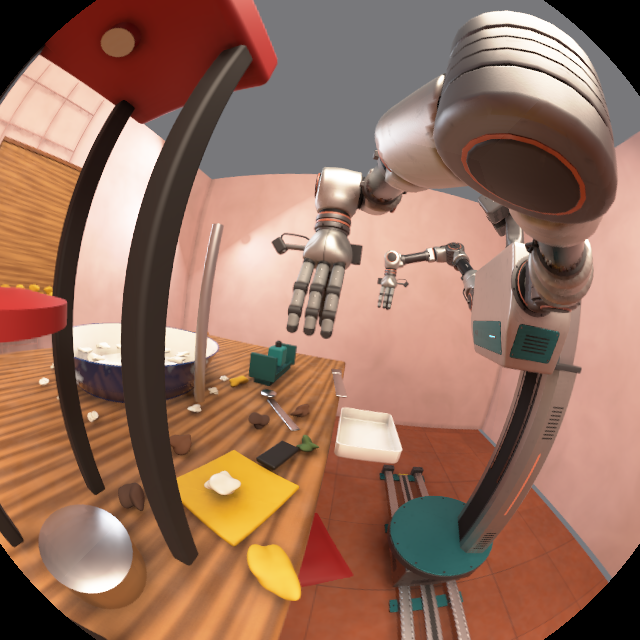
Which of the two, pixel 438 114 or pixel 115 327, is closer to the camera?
pixel 438 114

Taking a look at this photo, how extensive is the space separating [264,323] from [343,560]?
1.889 meters

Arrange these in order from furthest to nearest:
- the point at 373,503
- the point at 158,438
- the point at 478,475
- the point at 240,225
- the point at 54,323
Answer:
the point at 240,225
the point at 478,475
the point at 373,503
the point at 158,438
the point at 54,323

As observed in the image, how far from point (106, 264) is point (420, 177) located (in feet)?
6.445

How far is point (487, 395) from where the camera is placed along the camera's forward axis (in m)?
1.824

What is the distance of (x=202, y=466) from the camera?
0.286 m

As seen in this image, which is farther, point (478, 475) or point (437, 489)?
point (478, 475)

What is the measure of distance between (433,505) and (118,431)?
108.5cm

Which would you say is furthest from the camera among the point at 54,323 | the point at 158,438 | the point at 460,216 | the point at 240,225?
the point at 240,225

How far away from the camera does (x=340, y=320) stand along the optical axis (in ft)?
6.602

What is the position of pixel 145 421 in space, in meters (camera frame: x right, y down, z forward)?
(-0.098, 0.057, 0.098)

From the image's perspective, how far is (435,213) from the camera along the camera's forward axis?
184.1 cm

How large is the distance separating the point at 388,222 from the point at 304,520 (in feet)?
6.969

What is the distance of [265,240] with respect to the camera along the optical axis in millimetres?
2084

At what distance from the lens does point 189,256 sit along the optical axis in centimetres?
216.7

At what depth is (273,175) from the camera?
2050 millimetres

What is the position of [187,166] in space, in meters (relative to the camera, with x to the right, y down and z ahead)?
(-0.074, -0.086, 0.097)

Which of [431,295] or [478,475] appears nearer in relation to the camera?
[478,475]

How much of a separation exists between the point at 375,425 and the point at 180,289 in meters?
2.315

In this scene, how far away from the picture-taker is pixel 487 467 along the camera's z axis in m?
0.557

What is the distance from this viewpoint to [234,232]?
2129 mm

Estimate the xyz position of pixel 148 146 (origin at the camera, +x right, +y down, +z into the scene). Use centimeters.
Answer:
(-140.3, -141.9, 118.0)

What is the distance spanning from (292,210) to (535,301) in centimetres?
210.8
